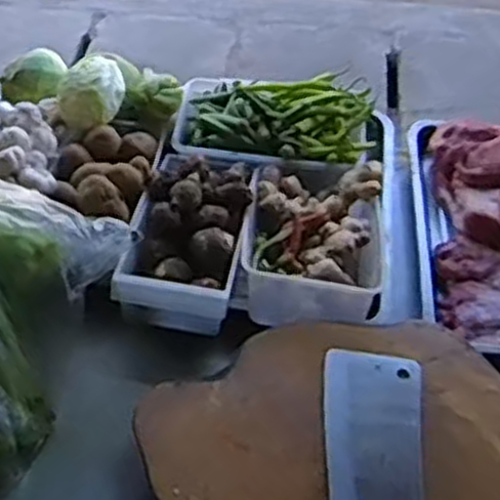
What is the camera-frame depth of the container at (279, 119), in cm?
114.8
